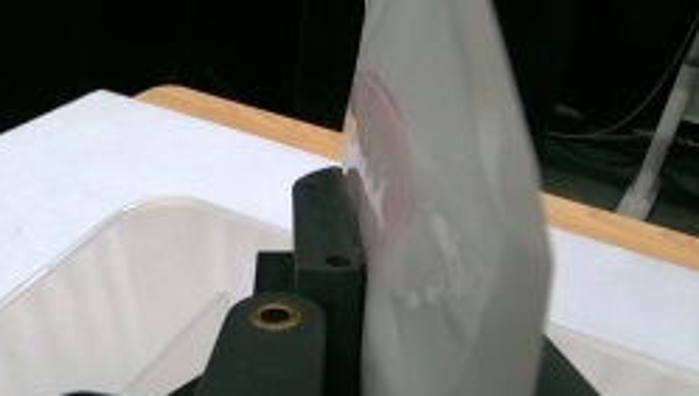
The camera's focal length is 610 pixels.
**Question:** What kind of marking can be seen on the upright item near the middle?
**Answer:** It has a faded pinkish-red rounded marking on its left side.

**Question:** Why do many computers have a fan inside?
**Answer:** The fan moves air through the computer to keep its parts from overheating.

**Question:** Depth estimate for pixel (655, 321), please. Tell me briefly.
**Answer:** About 0.323 m.

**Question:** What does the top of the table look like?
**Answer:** The table has a white top with a light wood-coloured edge.

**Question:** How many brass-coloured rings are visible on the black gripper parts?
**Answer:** Just one

